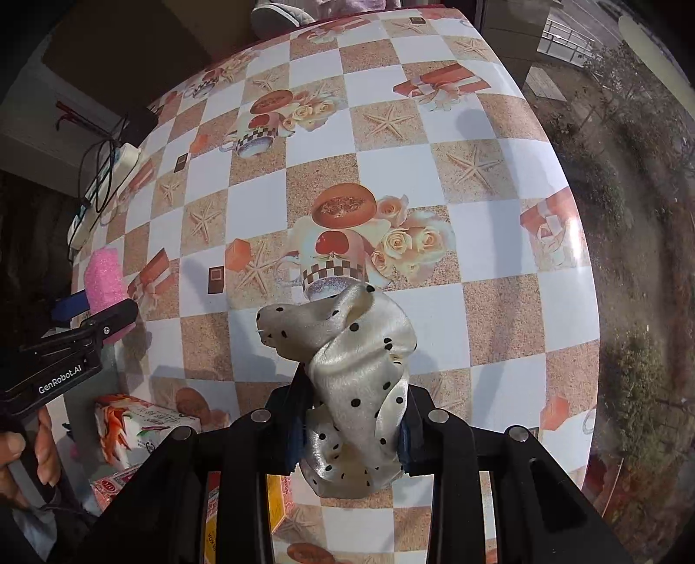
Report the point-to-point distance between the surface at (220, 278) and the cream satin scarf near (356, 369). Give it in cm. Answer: about 19.1 cm
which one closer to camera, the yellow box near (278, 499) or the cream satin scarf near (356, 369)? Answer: the cream satin scarf
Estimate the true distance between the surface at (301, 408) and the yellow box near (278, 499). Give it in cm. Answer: about 15.7 cm
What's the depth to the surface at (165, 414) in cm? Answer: about 20.6 cm
